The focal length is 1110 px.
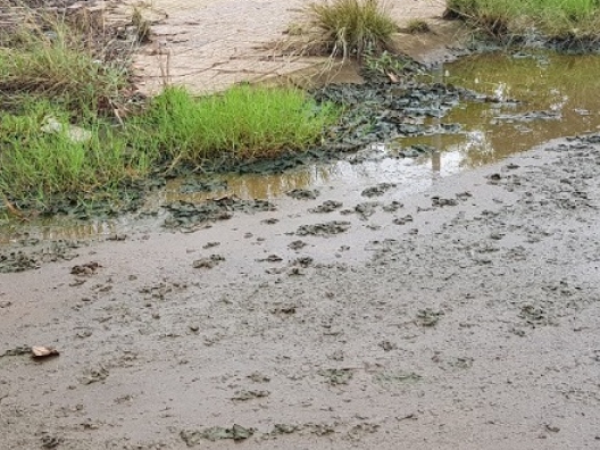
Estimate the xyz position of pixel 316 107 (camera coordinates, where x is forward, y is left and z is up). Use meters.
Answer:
(5.86, -0.09, 0.62)

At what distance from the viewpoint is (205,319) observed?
3.53m

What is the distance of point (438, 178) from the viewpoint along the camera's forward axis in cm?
501

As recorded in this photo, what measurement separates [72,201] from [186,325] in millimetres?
1350

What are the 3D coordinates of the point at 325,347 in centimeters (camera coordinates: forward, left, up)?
(334, -8, -36)

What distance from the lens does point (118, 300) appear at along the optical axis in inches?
145

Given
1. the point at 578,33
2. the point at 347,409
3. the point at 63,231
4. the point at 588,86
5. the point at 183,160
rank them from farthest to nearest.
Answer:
the point at 578,33
the point at 588,86
the point at 183,160
the point at 63,231
the point at 347,409

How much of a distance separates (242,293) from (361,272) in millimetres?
455

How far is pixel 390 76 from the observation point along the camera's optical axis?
22.4ft

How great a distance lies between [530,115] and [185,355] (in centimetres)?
345

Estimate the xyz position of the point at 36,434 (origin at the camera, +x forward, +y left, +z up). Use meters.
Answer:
(2.83, 0.66, -0.53)

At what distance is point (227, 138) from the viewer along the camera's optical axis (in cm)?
520

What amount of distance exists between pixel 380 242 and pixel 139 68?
2779mm

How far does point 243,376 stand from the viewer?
316 centimetres

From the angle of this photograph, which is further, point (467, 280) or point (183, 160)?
point (183, 160)

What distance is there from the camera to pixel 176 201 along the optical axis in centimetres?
467

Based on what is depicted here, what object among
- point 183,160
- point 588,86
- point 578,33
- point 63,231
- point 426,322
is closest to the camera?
point 426,322

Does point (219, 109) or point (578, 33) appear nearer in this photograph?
point (219, 109)

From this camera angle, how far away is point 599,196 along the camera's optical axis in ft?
15.5

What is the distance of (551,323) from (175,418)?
4.13 ft

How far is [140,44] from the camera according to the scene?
7114 millimetres

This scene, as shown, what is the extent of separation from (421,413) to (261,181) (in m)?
2.21

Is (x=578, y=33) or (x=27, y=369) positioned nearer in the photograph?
(x=27, y=369)
